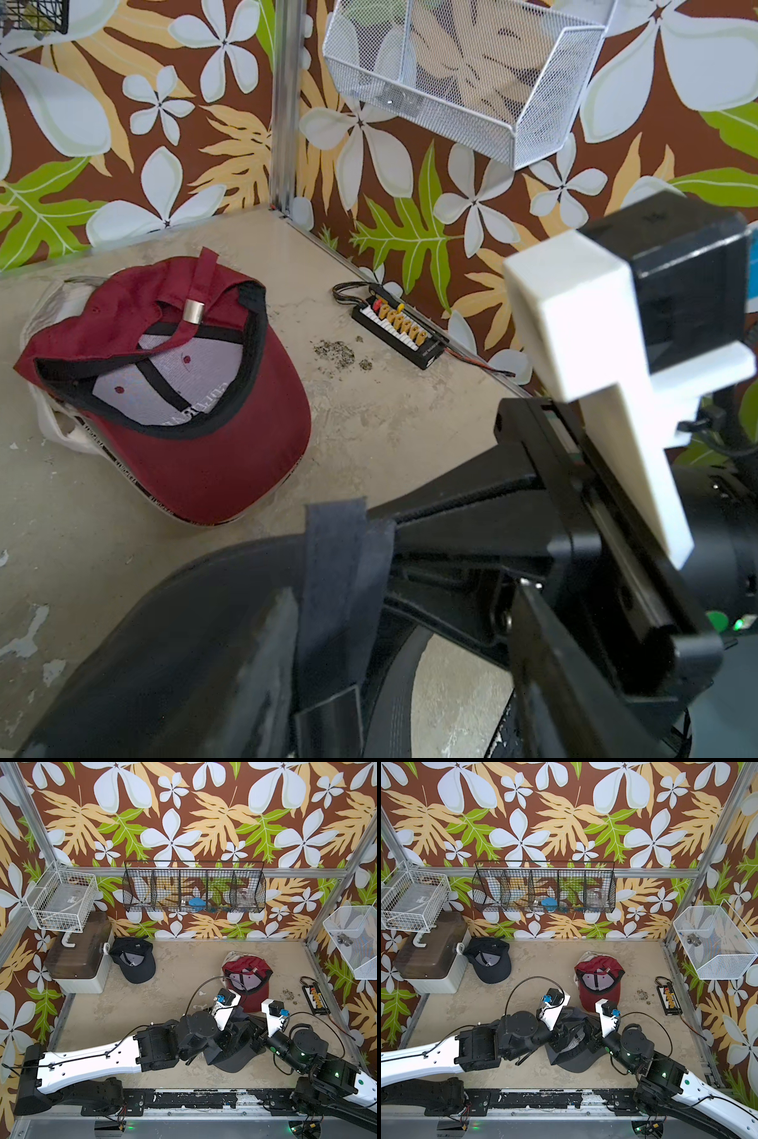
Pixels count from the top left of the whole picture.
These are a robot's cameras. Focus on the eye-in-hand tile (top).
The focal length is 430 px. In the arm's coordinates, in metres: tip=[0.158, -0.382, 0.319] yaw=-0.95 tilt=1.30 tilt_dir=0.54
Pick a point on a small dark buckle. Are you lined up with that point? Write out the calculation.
Small dark buckle: pixel (328, 719)
Spot straight below the gripper: (370, 665)
Error right in the picture ≈ -0.009 m
Error up in the picture ≈ -0.011 m
Picture right, in the arm's axes = (cos(yaw), sin(yaw)) = (cos(-0.95), sin(-0.95)) = (0.582, -0.813)
Picture up, in the arm's axes = (-sin(yaw), cos(yaw)) = (0.813, 0.582)
Move = error right × picture right + error up × picture up = -0.009 × (0.582, -0.813) + (-0.011) × (0.813, 0.582) = (-0.014, 0.001) m
New position = tip + move = (0.158, -0.382) + (-0.014, 0.001) = (0.144, -0.381) m
Distance to move = √((-0.014)² + 0.001²) = 0.014 m
Lined up (within 0.02 m)? 0.014 < 0.02, so yes
